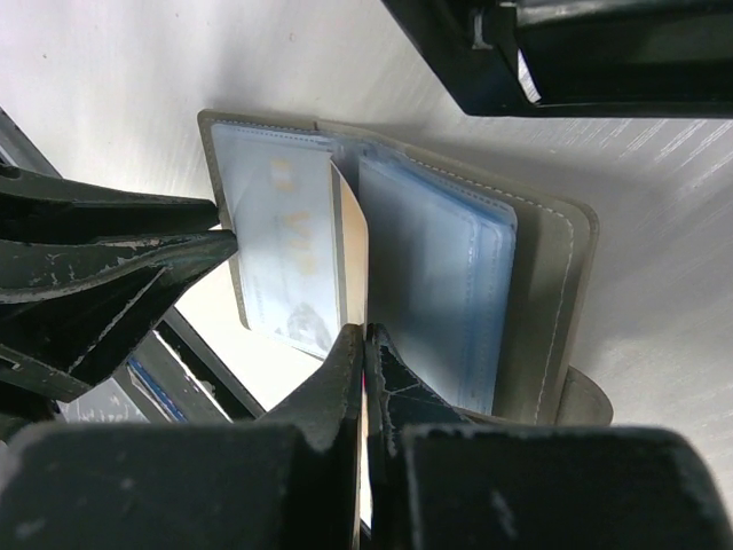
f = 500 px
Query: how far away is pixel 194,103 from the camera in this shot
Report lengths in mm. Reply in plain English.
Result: Around 197 millimetres.
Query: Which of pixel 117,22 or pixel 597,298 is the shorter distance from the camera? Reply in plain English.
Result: Going with pixel 597,298.
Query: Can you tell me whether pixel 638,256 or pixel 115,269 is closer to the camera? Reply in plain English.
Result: That would be pixel 638,256.
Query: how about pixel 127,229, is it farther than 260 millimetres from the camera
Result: no
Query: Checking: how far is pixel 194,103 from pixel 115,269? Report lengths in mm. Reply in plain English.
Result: 79 millimetres
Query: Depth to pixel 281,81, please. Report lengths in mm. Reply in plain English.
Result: It's about 165 millimetres away.
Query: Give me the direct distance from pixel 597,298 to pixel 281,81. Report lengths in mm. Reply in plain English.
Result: I get 119 millimetres.
